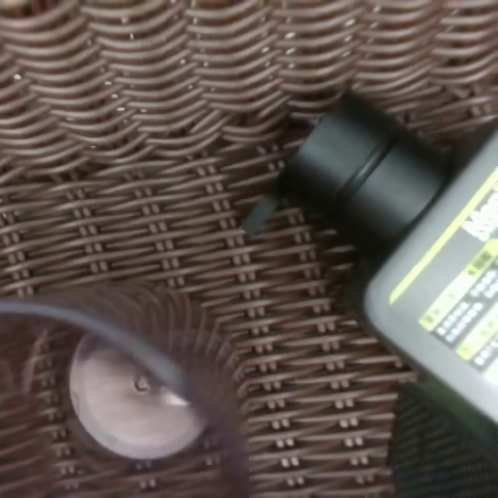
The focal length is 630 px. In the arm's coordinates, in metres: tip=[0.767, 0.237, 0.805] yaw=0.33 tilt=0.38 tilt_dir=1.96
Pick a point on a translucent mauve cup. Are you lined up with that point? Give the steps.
Translucent mauve cup: at (135, 392)
Going straight down, the gripper lands at: (187, 343)
Offset right in the image ≈ -0.017 m
Offset up in the image ≈ -0.016 m
Image right, in the arm's axes = (cos(yaw), sin(yaw)) = (cos(0.33), sin(0.33)) = (0.946, 0.324)
Image up, in the arm's axes = (-sin(yaw), cos(yaw)) = (-0.324, 0.946)
Move = offset right · image right + offset up · image up = -0.017 · (0.946, 0.324) + (-0.016) · (-0.324, 0.946) = (-0.011, -0.021) m
Goal = tip + move = (0.767, 0.237) + (-0.011, -0.021) = (0.756, 0.216) m
Distance to move = √((-0.011)² + (-0.021)²) = 0.024 m
Lined up (within 0.02 m)? 0.024 ≥ 0.02, so no
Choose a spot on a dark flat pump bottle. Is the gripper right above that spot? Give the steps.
Dark flat pump bottle: at (440, 280)
Going straight down, the gripper lands at: (187, 343)
Offset right in the image ≈ 0.057 m
Offset up in the image ≈ 0.023 m
Image right, in the arm's axes = (cos(yaw), sin(yaw)) = (cos(0.33), sin(0.33)) = (0.946, 0.324)
Image up, in the arm's axes = (-sin(yaw), cos(yaw)) = (-0.324, 0.946)
Move = offset right · image right + offset up · image up = 0.057 · (0.946, 0.324) + 0.023 · (-0.324, 0.946) = (0.046, 0.040) m
Goal = tip + move = (0.767, 0.237) + (0.046, 0.040) = (0.813, 0.277) m
Distance to move = √(0.046² + 0.040²) = 0.061 m
Lined up (within 0.02 m)? 0.061 ≥ 0.02, so no
